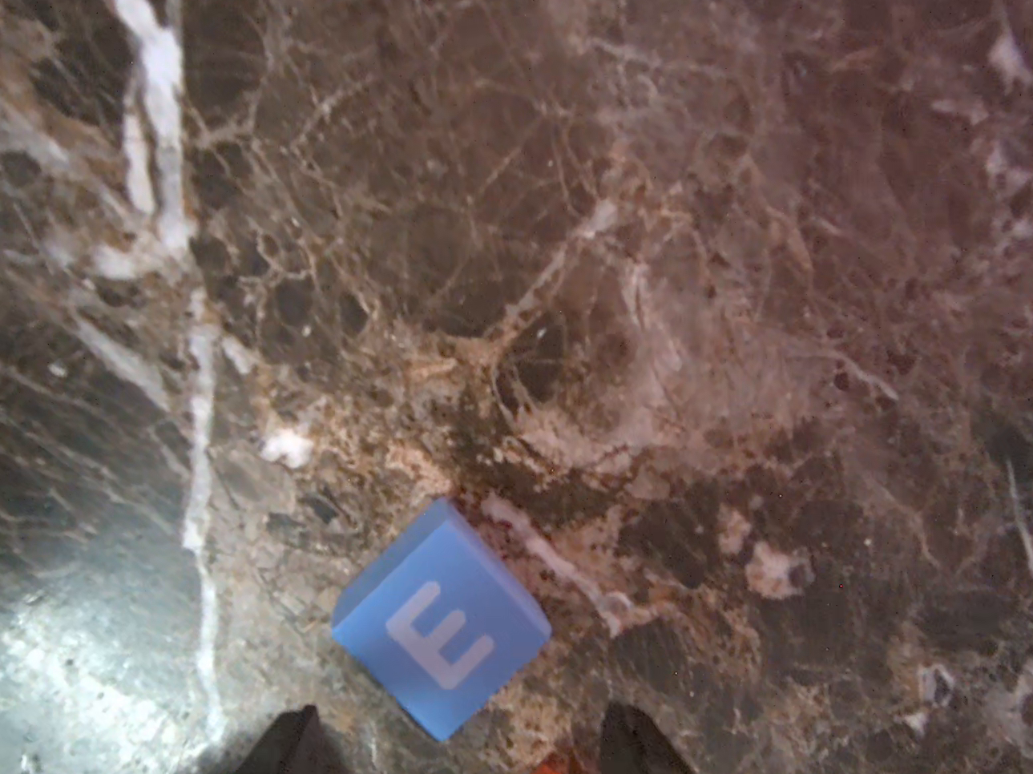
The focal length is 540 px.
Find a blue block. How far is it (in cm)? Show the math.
Position in the image: (436, 615)
Opposite edges: (379, 681), (501, 562)
Size in the image = √((501 - 379)² + (681 - 562)²) = 170 px
Real size ≈ 3.0 cm
Depth = focal length · real size / size in the image = 540 · 3.0 / 170 = 9.5 cm
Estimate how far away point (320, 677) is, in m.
0.113
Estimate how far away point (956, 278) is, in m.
0.118
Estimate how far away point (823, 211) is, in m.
0.112
